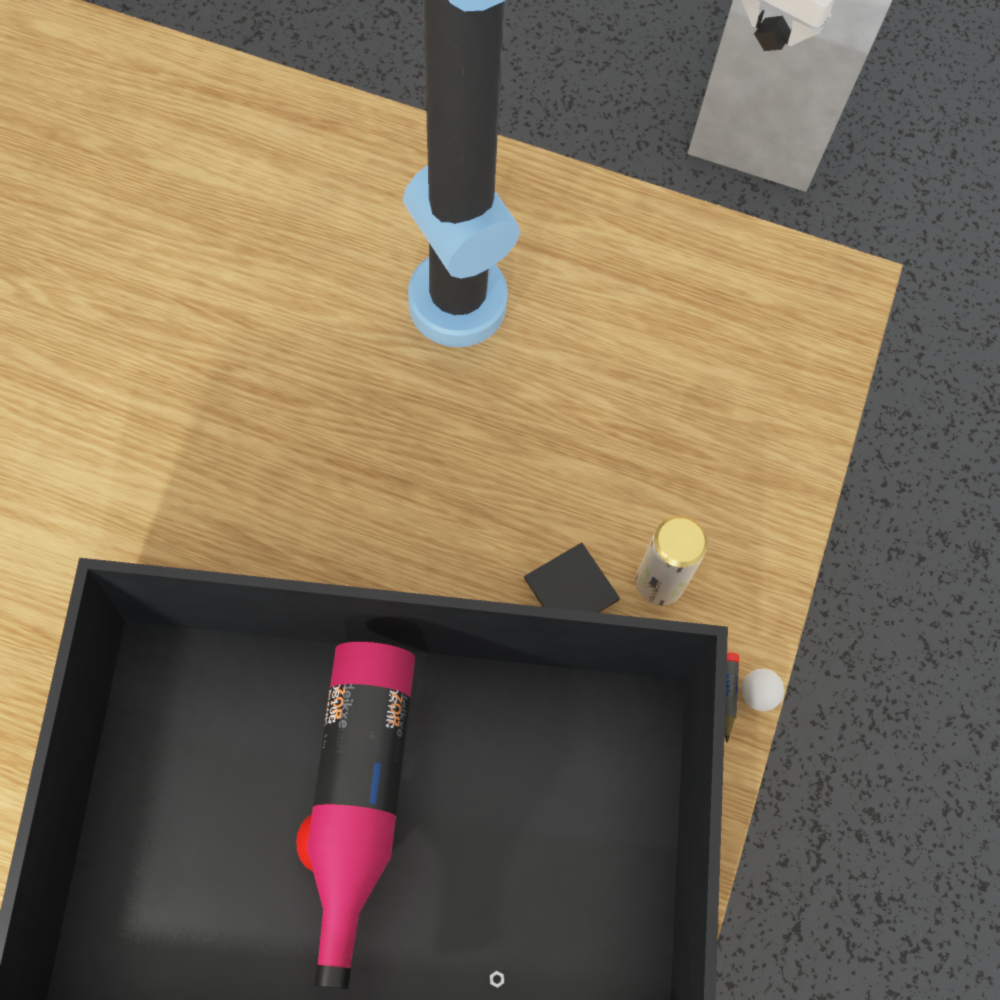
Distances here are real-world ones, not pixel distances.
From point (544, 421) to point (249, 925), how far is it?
61.0 cm

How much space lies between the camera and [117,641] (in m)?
1.38

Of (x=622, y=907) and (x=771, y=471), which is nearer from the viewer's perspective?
(x=622, y=907)

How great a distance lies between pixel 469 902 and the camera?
131.3cm

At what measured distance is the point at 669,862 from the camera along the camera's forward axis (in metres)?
1.34

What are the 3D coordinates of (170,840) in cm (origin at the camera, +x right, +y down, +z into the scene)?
(-32.0, 33.1, 132.0)

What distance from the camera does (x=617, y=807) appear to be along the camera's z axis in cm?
135.3

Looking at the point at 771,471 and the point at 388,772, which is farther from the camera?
the point at 771,471

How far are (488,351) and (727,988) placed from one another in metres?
1.00

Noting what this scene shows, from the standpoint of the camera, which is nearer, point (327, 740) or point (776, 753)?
point (327, 740)

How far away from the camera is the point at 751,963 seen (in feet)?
6.37

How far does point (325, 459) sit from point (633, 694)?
416 millimetres

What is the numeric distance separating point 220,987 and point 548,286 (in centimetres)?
82.9

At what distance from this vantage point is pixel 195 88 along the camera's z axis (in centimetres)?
165.1

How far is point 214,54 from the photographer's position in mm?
1671

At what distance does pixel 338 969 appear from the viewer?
117.7cm

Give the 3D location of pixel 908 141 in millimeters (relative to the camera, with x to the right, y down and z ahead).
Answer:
(747, -656, 2487)

